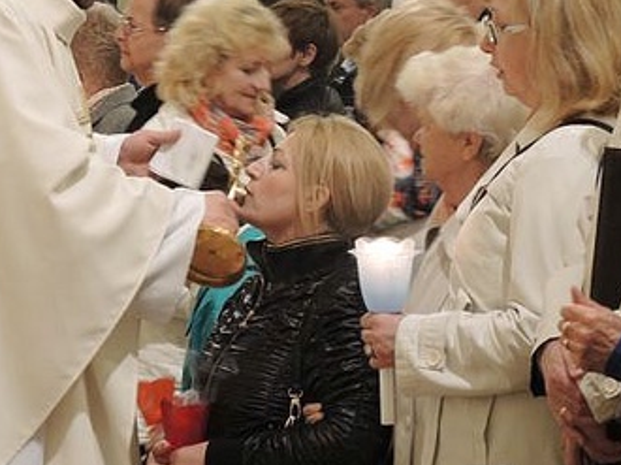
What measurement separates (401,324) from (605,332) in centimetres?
65

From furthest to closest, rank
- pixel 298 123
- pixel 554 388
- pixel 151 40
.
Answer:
pixel 151 40
pixel 298 123
pixel 554 388

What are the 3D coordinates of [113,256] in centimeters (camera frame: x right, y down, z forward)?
(-37, 5, 434)

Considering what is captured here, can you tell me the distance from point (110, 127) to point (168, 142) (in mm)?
2064

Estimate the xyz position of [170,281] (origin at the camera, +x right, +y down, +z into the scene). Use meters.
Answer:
(-0.27, 0.09, 4.40)

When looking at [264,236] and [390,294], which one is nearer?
[390,294]

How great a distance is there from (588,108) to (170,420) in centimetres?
111

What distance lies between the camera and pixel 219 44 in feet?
19.5

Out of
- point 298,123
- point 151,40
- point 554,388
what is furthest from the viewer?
point 151,40

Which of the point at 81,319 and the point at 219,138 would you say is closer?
the point at 81,319

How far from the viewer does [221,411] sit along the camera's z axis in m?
4.77

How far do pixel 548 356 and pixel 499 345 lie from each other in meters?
0.18

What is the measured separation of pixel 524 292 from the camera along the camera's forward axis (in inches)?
171

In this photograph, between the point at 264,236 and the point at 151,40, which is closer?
the point at 264,236

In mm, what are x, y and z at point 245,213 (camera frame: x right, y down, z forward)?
(-137, -40, 4809)

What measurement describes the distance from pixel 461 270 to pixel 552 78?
0.42 metres

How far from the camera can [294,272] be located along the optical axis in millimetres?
4820

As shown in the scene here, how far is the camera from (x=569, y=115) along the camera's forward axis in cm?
443

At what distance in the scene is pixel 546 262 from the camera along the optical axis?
4.35 meters

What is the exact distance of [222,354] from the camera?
481 centimetres

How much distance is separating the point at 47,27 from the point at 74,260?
1.69 ft

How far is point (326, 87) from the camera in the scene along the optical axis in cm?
731

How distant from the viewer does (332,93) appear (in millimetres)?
7315
